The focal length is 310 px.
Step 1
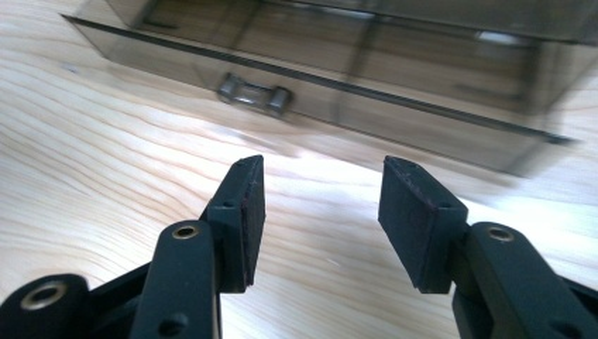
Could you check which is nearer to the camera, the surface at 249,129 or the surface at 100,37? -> surface at 249,129
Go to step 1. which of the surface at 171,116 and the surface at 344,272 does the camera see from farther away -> surface at 171,116
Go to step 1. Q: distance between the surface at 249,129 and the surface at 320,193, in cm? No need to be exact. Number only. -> 5
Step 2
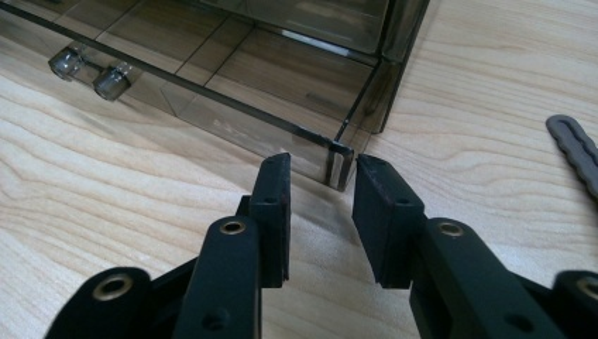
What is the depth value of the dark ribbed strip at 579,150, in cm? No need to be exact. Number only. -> 12
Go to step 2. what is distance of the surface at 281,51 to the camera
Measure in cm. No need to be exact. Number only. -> 15
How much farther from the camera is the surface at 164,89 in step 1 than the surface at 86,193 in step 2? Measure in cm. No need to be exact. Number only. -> 5
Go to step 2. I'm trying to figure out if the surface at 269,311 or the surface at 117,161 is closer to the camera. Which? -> surface at 269,311
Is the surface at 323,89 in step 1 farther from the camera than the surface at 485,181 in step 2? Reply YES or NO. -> YES
